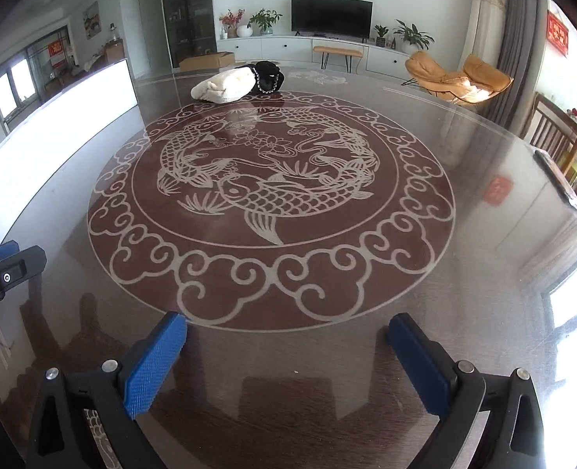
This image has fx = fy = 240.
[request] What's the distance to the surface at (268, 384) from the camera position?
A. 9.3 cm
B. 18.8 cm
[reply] A.
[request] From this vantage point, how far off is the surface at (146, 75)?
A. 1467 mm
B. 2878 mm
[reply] B.
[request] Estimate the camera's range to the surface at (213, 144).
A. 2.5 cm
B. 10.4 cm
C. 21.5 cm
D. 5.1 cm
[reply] C.
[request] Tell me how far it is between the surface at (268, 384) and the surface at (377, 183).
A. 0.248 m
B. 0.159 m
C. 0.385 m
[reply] B.
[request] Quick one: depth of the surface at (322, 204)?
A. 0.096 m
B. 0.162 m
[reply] B.
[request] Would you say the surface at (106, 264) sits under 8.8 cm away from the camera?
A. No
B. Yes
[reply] A.
